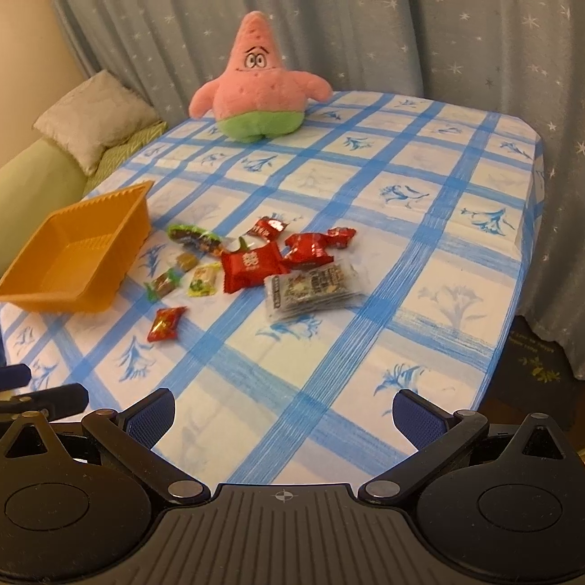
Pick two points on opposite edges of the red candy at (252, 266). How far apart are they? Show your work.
Physical size ≈ 3.6 cm
Endpoints: (248, 250), (257, 285)
Size in pixels = √((257 − 248)² + (285 − 250)²) = 36 px
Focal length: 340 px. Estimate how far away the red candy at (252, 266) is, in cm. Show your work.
Distance = focal length × physical size ÷ size in pixels = 340 × 3.6 ÷ 36 = 34.0 cm
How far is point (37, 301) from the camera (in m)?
0.346
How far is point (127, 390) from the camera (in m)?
0.305
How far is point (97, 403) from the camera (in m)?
0.303
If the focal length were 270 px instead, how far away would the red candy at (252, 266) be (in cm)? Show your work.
Distance = focal length × physical size ÷ size in pixels = 270 × 3.6 ÷ 36 = 27.0 cm
